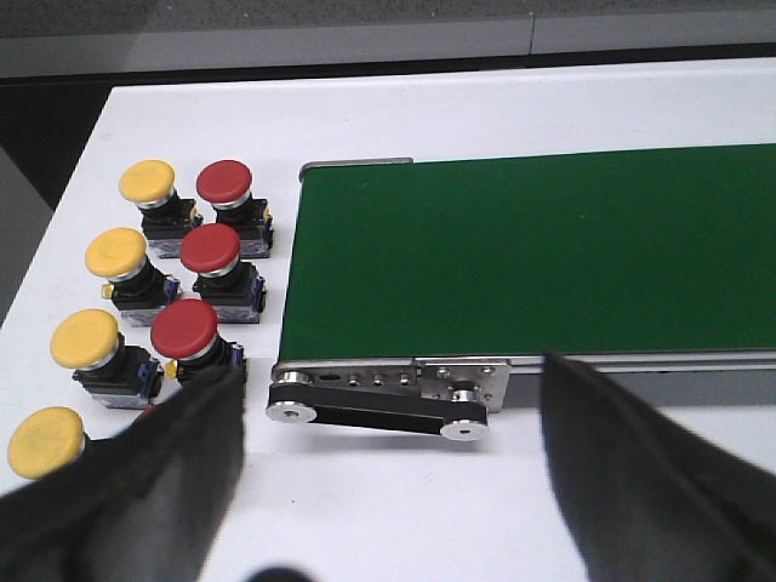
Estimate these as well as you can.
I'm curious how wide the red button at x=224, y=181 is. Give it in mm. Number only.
37
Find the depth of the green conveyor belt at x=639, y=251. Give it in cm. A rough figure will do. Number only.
35
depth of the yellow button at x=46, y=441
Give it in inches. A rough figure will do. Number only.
12
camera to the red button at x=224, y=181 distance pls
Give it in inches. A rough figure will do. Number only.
16
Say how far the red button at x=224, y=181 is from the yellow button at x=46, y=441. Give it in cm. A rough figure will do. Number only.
19
